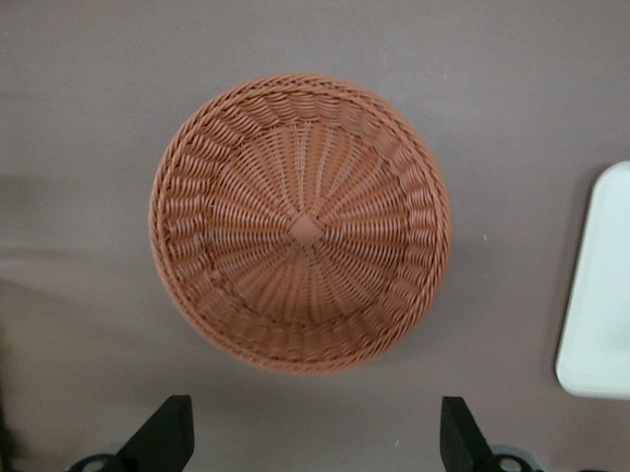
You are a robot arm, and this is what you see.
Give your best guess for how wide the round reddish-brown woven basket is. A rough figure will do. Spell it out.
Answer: two hundred ninety millimetres
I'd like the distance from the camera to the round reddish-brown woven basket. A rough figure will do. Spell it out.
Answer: four hundred forty-five millimetres
